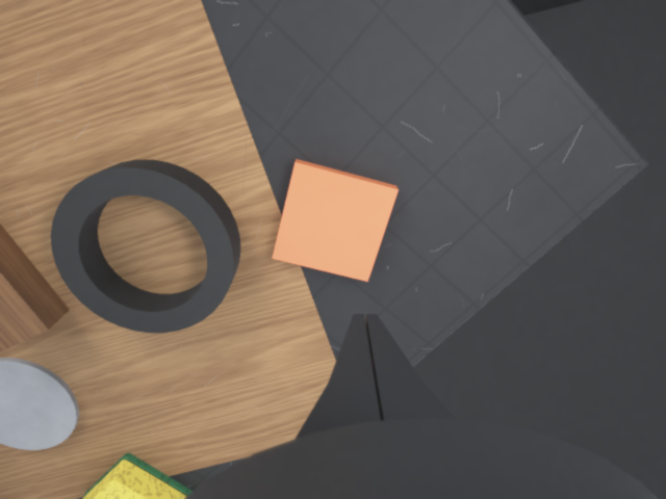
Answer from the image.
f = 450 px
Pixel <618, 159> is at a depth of 271 mm.
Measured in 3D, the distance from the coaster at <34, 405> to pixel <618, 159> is 438 mm.
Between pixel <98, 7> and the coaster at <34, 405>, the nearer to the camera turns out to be pixel <98, 7>.
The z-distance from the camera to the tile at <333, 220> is 274 mm.
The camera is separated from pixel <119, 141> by 264 mm.
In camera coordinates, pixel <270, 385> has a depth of 334 mm.
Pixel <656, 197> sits 1037 mm from the camera.
